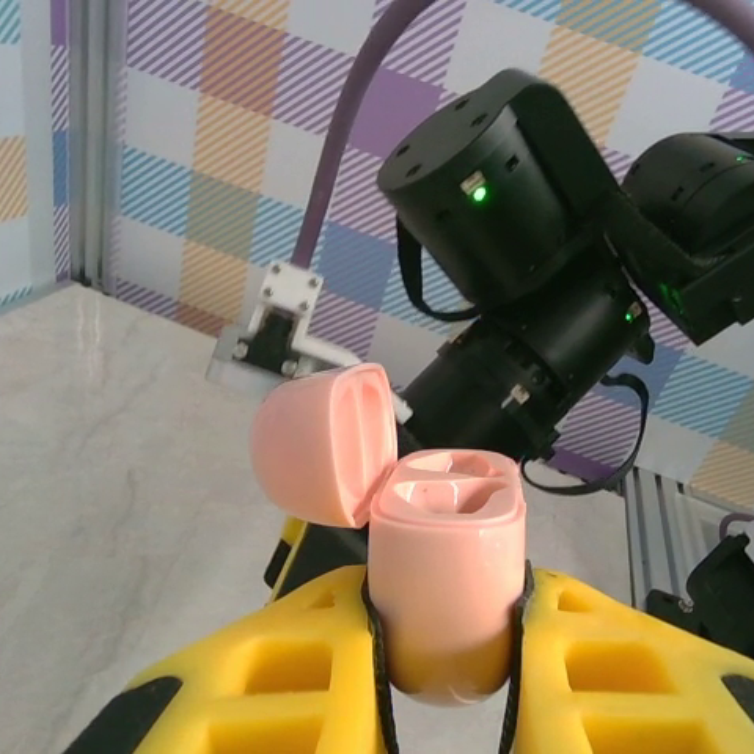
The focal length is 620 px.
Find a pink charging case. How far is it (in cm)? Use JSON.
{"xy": [443, 581], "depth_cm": 7.2}
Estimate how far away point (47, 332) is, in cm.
64.9
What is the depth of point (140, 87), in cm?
69.9
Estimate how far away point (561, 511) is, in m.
0.659
